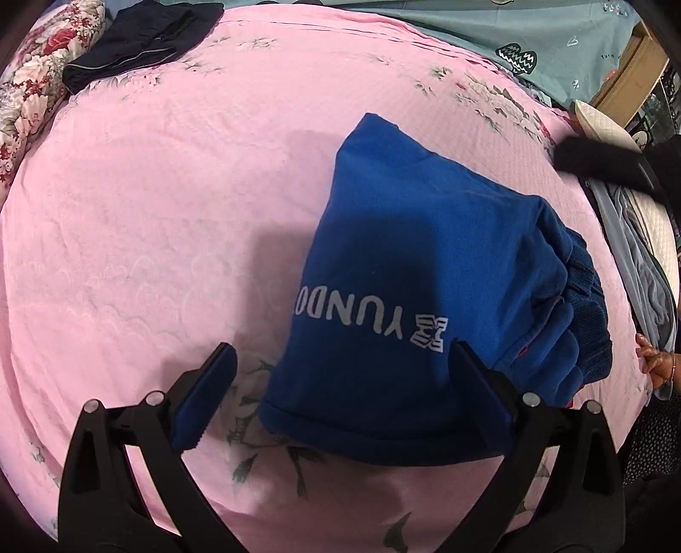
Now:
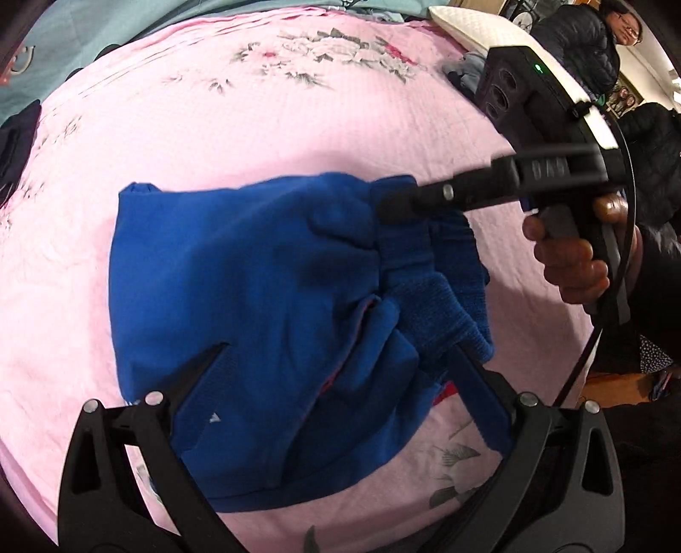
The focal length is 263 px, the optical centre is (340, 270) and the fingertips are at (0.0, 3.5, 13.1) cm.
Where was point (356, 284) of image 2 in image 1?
[550, 285]
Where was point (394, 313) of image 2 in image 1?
[572, 314]
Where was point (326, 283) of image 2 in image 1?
[530, 275]
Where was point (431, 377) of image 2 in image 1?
[581, 372]
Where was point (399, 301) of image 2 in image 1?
[574, 309]
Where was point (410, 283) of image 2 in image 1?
[579, 301]
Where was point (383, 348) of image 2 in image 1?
[559, 338]
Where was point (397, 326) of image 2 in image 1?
[569, 325]
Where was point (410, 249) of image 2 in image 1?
[580, 281]
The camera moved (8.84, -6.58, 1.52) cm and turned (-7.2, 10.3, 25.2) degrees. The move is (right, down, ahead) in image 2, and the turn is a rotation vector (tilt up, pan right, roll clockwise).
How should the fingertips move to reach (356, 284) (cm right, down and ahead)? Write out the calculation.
Same point in image 1: (550, 285)
Lens distortion: too large to triangulate
Depth ≈ 12.7 cm
Right of the camera = (x − centre x) × depth ÷ focal length = (356 − 340) × 12.7 ÷ 263 = 0.8 cm
Down from the camera = (y − centre y) × depth ÷ focal length = (284 − 270) × 12.7 ÷ 263 = 0.7 cm
Offset = (right, down, depth) − fingertips = (0.8, 0.7, 12.7) − (0.0, 3.5, 13.1) = (0.8, -2.8, -0.4) cm
If I closed now, would that point be between the fingertips? no
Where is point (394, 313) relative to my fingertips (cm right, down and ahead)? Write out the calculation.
Same point in image 1: (572, 314)
Lens distortion: too large to triangulate
Depth ≈ 12.1 cm
Right of the camera = (x − centre x) × depth ÷ focal length = (394 − 340) × 12.1 ÷ 263 = 2.5 cm
Down from the camera = (y − centre y) × depth ÷ focal length = (313 − 270) × 12.1 ÷ 263 = 2.0 cm
Offset = (right, down, depth) − fingertips = (2.5, 2.0, 12.1) − (0.0, 3.5, 13.1) = (2.5, -1.5, -1.0) cm
If I closed now, would that point be between the fingertips? maybe
